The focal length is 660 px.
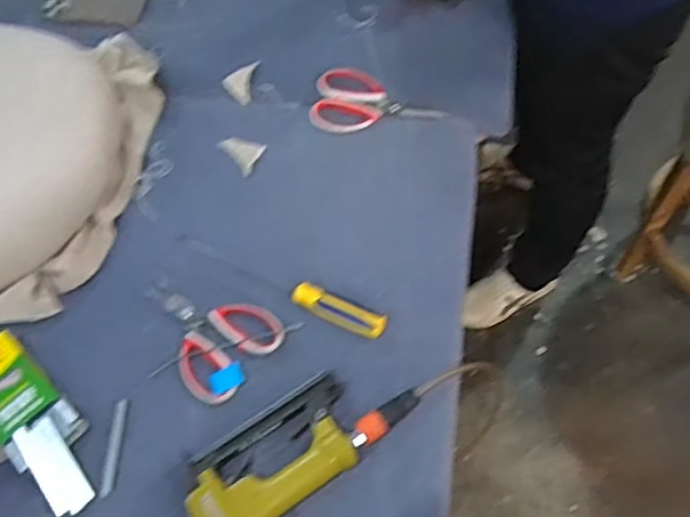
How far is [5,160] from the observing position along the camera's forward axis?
0.859 metres

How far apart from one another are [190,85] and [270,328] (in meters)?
0.417

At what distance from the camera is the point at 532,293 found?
5.139 feet

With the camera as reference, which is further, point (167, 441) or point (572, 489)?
point (572, 489)

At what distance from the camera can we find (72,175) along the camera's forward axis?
85.9 cm

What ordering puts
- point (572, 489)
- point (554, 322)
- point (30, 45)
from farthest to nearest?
point (554, 322) → point (572, 489) → point (30, 45)

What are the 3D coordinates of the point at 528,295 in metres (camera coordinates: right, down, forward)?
(0.437, 0.087, 1.560)

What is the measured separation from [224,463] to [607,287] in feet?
4.131

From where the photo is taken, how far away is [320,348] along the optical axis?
2.489 ft

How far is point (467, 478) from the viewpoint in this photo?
1.416 meters

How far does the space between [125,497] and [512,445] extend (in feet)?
3.136

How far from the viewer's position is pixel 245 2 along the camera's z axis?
1048mm

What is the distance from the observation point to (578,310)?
1.533 meters

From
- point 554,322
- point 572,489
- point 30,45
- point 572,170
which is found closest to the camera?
point 30,45

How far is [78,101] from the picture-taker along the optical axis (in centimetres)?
89.5

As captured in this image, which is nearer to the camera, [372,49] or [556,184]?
[372,49]

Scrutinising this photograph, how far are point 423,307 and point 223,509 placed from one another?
306 millimetres

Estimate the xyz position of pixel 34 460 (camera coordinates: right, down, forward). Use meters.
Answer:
(-0.335, 0.218, 0.718)

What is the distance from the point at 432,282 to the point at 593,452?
3.012 feet

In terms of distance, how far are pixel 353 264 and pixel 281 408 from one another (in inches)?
7.65

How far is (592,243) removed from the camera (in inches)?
65.86

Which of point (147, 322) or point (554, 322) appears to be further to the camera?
point (554, 322)

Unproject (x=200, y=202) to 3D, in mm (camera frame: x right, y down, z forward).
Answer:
(-191, -74, 877)
